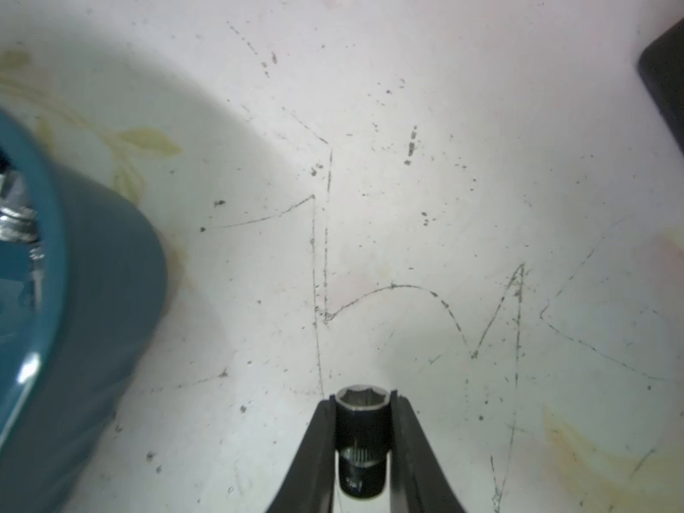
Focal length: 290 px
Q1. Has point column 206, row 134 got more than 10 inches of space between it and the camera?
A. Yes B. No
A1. B

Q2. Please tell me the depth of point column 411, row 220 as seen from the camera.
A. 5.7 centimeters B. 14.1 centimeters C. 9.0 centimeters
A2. B

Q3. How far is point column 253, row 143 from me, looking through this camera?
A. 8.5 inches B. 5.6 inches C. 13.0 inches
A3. B

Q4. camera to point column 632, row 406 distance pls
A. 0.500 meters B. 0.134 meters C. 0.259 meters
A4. B

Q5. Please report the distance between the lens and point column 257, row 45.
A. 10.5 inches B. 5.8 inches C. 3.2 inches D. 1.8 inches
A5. B

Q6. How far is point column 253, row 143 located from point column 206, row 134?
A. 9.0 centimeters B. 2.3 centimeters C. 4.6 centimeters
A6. B

